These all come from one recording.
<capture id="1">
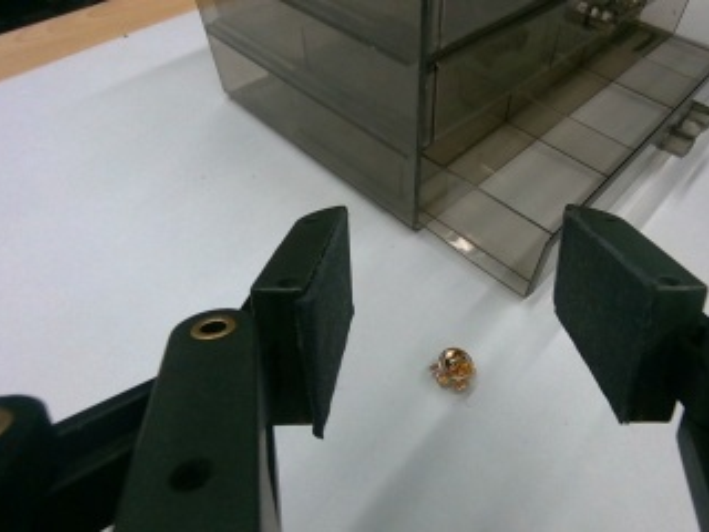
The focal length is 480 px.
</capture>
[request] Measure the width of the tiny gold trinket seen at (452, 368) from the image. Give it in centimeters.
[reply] 1.3 centimeters.
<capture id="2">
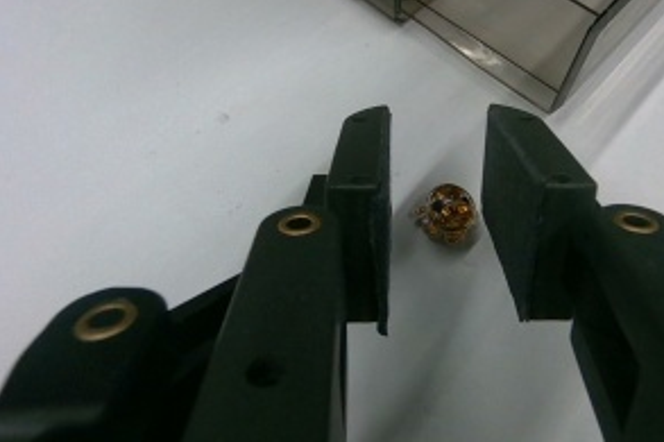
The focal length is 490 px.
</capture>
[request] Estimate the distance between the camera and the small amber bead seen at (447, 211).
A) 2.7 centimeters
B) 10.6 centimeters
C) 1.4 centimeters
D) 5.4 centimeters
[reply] B)
